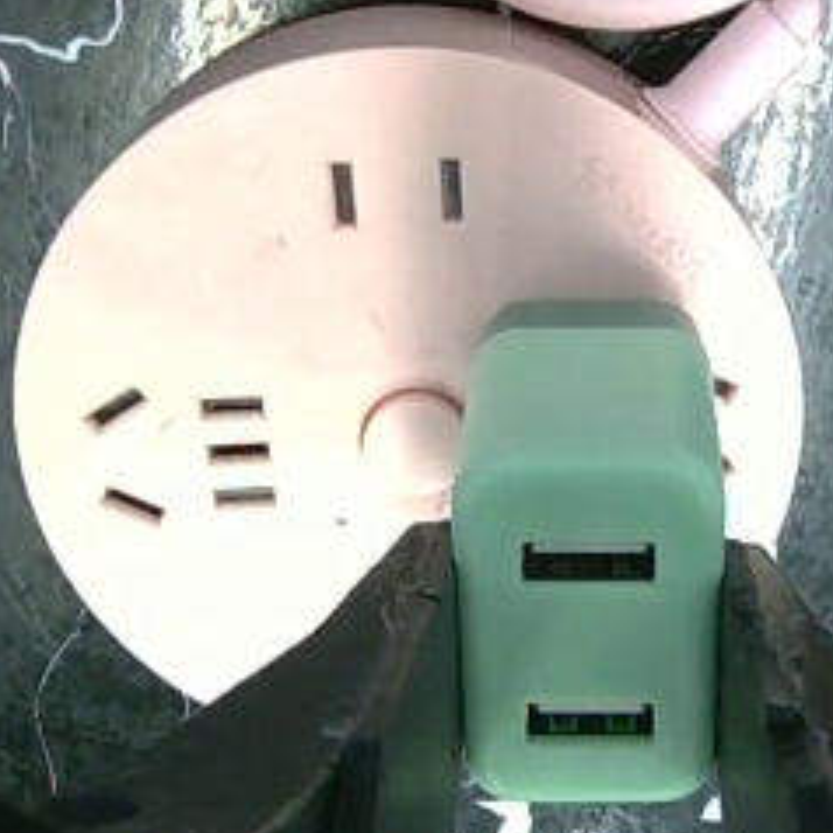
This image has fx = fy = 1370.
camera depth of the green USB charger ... 12.4 cm
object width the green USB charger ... 2.5 cm
